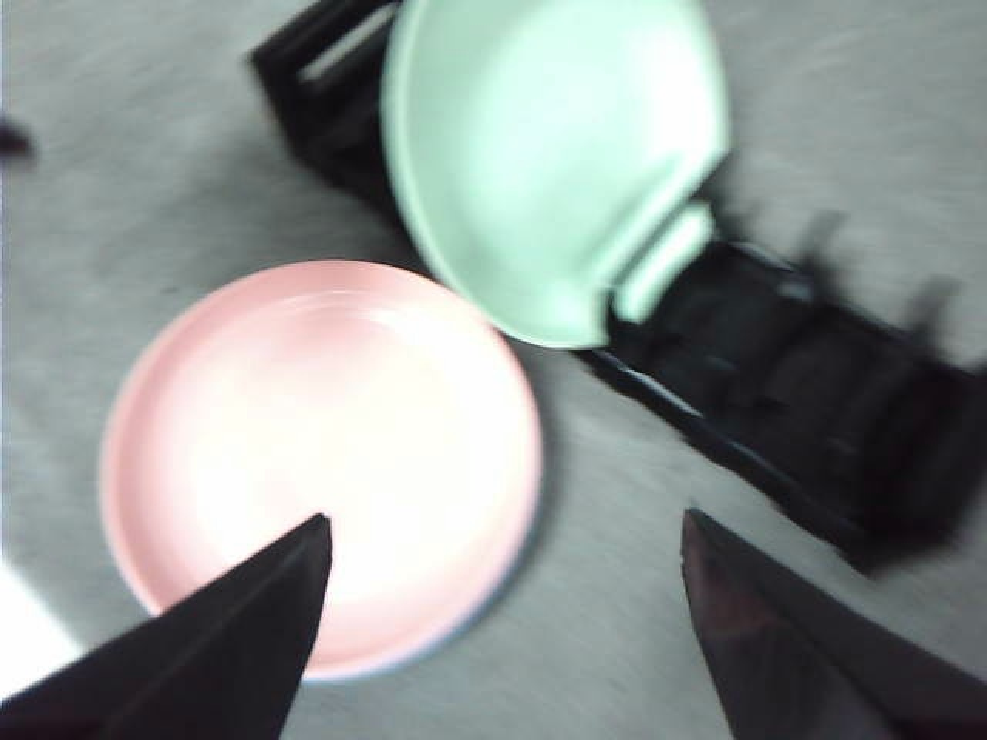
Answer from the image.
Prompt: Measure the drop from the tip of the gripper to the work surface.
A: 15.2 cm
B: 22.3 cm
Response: B

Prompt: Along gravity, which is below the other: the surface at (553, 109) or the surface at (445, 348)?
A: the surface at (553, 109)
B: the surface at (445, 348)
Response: B

